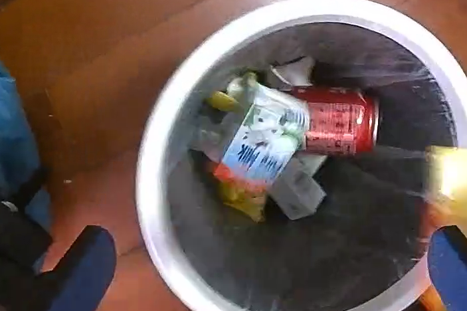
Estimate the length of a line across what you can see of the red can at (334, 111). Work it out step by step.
Physical size ~ 6.2 cm
Endpoints: (331, 155), (336, 88)
Size in the image = sqrt((336 - 331)**2 + (155 - 88)**2) = 67 px
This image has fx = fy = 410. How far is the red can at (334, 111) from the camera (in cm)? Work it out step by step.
Depth = focal length * physical size / size in the image = 410 * 6.2 / 67 = 37.9 cm
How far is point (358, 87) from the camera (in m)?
0.376
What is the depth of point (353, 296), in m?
0.305
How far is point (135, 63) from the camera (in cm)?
49.2
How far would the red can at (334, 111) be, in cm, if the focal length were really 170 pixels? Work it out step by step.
Depth = focal length * physical size / size in the image = 170 * 6.2 / 67 = 15.7 cm
